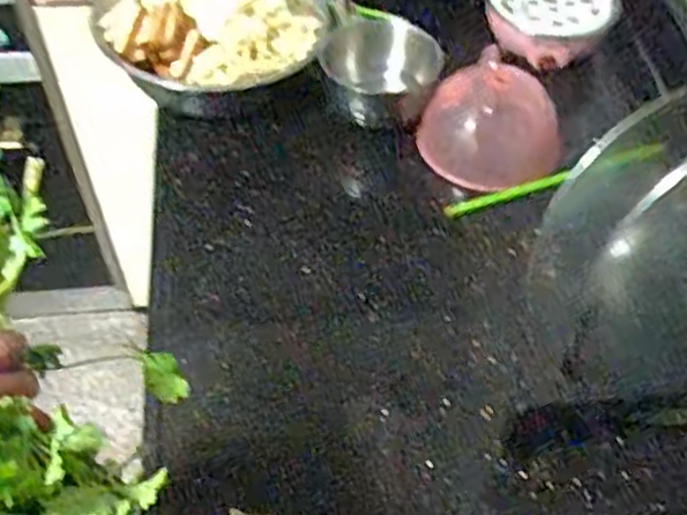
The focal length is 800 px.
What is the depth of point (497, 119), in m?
0.80
